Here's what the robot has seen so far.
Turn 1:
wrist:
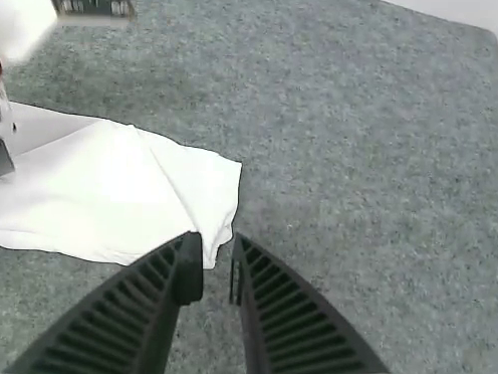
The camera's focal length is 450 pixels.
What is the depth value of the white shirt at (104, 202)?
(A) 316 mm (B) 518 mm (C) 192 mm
A
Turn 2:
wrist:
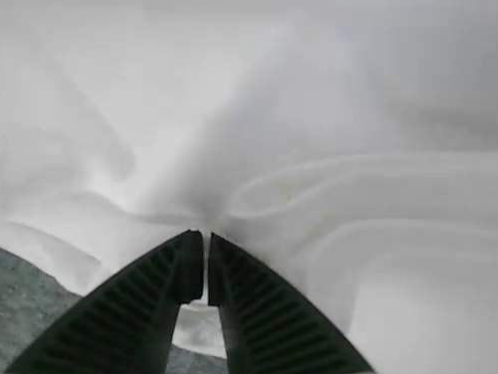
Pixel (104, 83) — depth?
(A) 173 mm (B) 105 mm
B
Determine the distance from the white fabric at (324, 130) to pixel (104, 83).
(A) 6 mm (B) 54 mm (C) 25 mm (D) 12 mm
B
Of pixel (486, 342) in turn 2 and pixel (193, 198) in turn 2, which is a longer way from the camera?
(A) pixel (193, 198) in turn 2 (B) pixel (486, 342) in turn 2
B
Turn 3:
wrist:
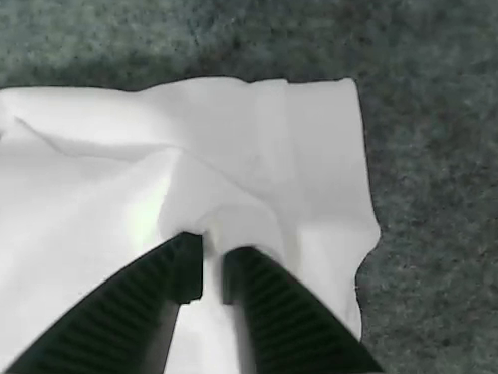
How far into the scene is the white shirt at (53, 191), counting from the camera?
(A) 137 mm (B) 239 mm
A
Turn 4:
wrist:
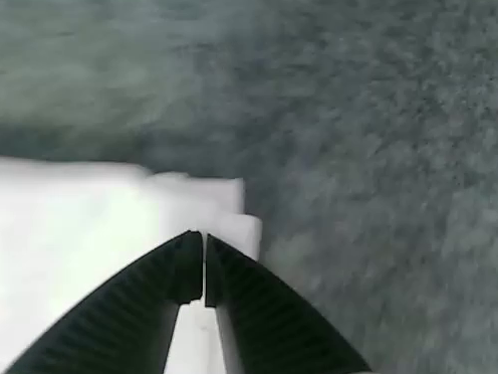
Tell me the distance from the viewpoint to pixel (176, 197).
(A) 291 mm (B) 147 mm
B
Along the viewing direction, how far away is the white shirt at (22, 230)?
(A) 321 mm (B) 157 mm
B
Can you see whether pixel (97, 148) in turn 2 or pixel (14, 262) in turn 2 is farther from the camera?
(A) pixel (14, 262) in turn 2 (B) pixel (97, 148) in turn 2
A
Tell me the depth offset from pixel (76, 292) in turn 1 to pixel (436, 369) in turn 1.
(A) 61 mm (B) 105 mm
A
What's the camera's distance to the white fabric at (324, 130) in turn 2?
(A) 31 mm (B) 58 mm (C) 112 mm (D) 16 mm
C
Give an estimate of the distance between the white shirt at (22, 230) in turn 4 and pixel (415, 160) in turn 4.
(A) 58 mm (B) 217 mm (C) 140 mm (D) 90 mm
C
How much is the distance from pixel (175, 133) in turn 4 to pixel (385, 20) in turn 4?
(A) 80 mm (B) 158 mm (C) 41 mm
A
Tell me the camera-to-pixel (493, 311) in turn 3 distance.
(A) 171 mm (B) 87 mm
A
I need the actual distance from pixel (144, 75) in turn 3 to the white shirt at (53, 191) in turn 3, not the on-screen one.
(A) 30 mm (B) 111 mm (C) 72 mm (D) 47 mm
D
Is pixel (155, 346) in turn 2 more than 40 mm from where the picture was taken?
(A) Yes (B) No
A
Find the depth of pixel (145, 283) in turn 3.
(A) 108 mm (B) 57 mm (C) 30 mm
A
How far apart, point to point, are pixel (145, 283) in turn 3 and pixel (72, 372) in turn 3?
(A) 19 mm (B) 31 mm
B
